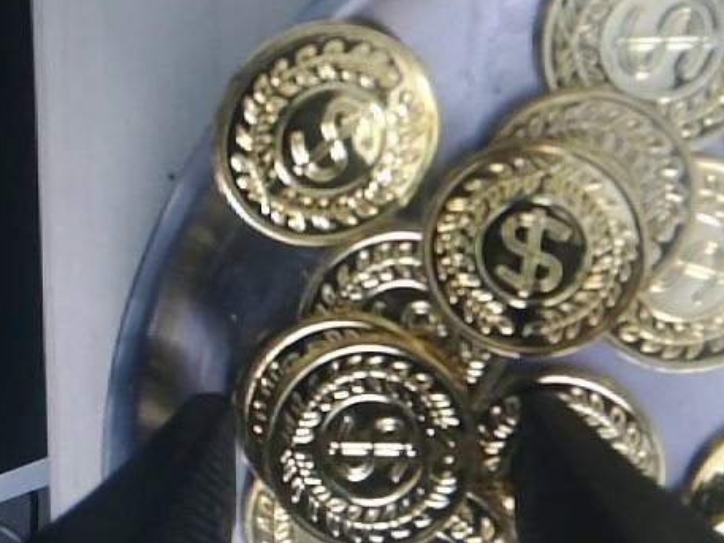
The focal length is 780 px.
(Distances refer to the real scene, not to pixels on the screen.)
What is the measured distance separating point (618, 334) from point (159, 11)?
9.1 centimetres

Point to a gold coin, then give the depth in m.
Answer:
(369, 442), 0.127 m

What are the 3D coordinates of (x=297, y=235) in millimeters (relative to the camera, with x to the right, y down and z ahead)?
(-10, -6, 121)

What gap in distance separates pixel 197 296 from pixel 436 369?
4.0 cm

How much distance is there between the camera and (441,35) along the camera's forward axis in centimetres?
11.6

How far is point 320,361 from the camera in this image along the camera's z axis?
0.13 meters

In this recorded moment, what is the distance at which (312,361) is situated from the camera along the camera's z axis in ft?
0.41

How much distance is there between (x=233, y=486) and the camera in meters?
0.12

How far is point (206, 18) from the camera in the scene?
4.91 inches

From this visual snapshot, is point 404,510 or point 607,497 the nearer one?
point 607,497

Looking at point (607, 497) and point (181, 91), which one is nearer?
point (607, 497)

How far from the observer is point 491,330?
4.93 inches

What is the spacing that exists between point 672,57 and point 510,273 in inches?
1.58

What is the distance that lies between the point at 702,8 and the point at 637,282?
0.04 metres

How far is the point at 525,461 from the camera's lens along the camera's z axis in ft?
0.37

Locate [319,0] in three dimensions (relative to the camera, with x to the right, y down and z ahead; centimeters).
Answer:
(-0.6, -3.9, 11.0)

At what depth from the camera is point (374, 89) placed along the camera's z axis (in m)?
0.11

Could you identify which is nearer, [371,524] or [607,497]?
[607,497]
